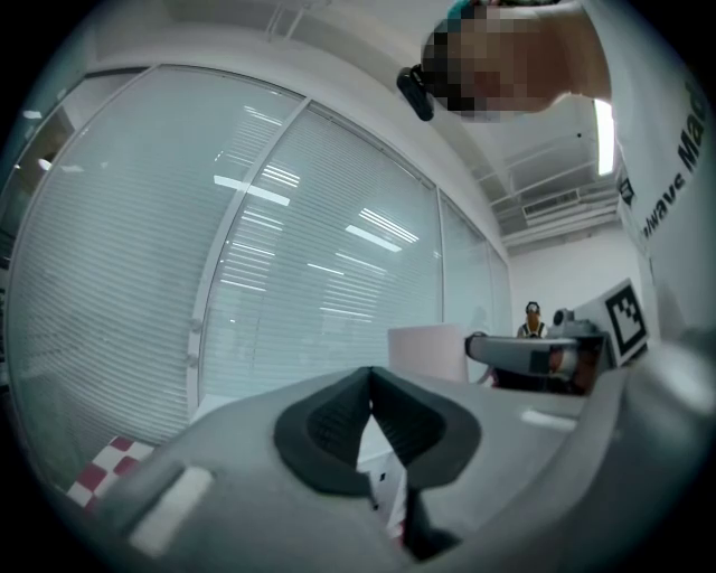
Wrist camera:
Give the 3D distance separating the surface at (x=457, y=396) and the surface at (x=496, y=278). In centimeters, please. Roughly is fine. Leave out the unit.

272

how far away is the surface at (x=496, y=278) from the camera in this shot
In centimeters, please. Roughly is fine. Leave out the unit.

202

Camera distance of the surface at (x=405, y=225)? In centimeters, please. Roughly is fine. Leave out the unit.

102

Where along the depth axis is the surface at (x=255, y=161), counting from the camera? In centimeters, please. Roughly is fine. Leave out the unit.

54

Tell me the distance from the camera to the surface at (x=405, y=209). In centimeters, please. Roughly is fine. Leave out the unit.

105

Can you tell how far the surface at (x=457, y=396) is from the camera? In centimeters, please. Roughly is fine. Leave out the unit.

6

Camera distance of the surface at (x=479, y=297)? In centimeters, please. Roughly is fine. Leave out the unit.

155

